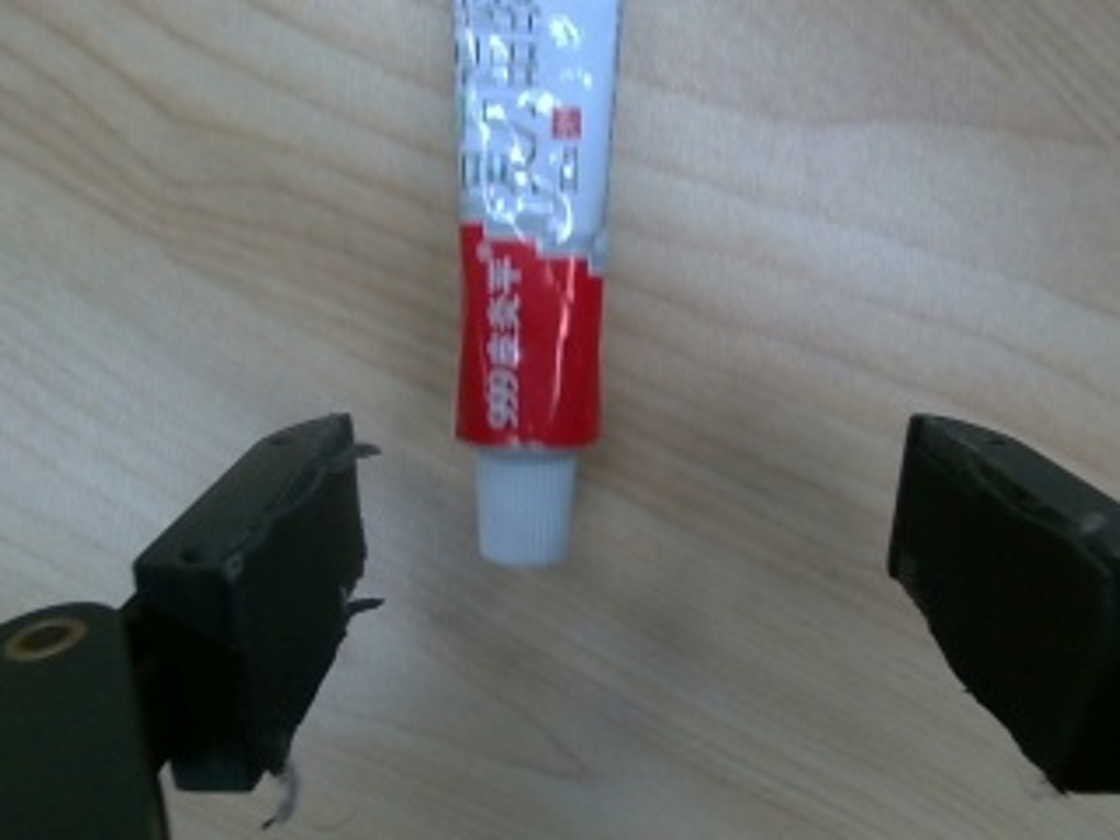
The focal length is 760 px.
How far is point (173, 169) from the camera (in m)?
0.111
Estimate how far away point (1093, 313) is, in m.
0.122
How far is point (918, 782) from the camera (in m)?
0.140
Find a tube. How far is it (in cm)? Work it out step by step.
Position in the image: (533, 43)
Opposite edges: (463, 283), (600, 283)
Size in pixels = 600 − 463 = 137 px
Physical size ≈ 1.8 cm
Depth = focal length × physical size / size in pixels = 760 × 1.8 / 137 = 10.0 cm
